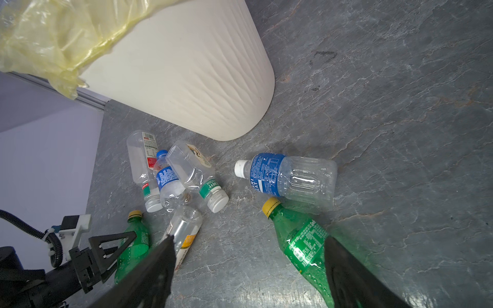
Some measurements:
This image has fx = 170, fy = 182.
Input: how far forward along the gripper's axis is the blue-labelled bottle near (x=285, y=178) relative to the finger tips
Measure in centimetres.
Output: 14.1 cm from the fingertips.
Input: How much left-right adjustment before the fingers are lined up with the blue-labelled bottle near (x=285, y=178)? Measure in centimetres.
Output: About 5.4 cm right.
